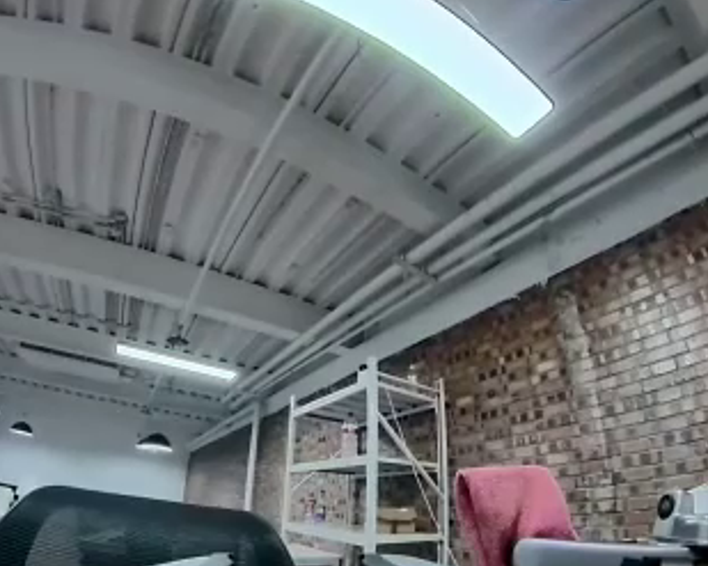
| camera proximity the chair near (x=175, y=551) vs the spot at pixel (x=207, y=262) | The chair near (x=175, y=551). |
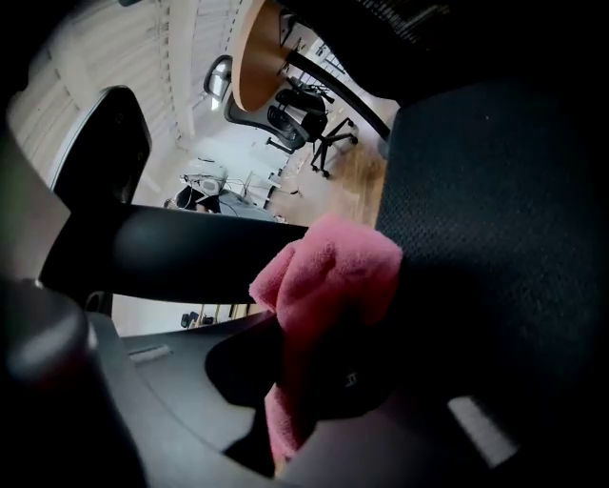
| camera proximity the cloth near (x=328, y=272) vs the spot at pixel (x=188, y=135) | The cloth near (x=328, y=272). |
